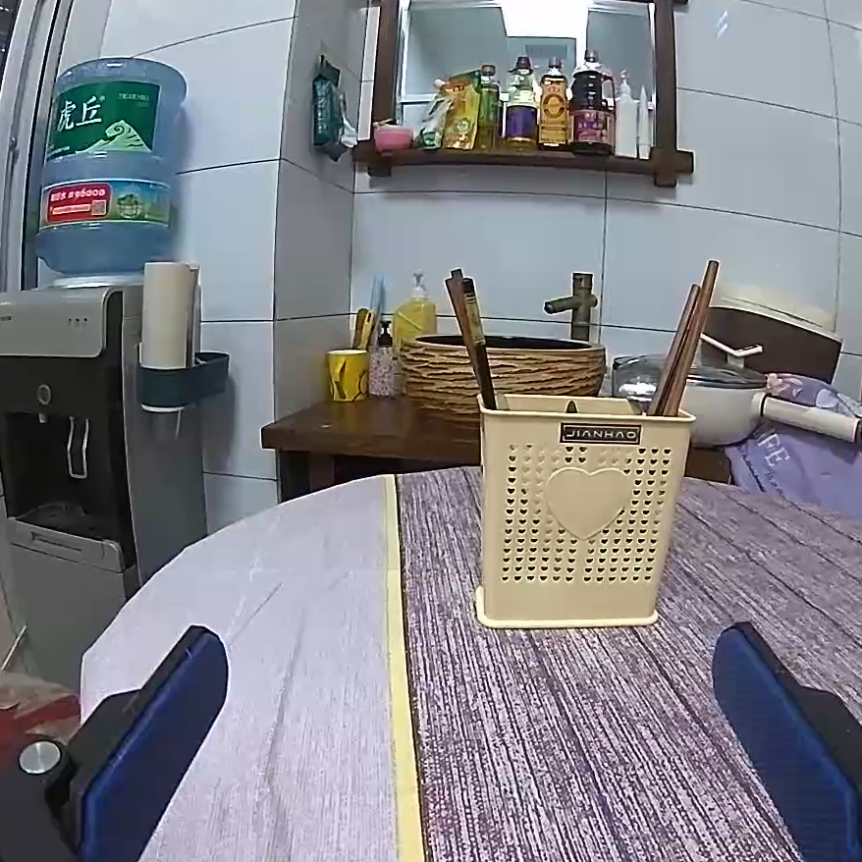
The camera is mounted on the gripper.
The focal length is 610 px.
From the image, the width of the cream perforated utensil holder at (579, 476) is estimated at 13cm.
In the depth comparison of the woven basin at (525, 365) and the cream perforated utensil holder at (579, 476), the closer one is the cream perforated utensil holder.
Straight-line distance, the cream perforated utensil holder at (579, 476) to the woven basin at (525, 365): 60cm.
